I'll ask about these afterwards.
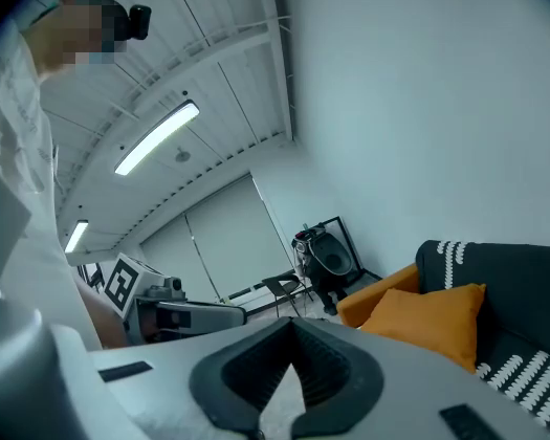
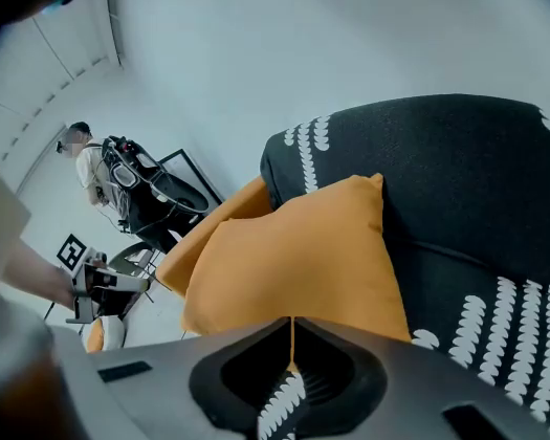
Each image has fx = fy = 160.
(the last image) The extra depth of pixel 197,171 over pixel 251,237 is 1.48 metres.
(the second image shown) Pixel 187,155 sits 1.70 metres from the camera.
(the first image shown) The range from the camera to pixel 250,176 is 2.93 metres.
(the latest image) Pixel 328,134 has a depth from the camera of 0.36 metres.
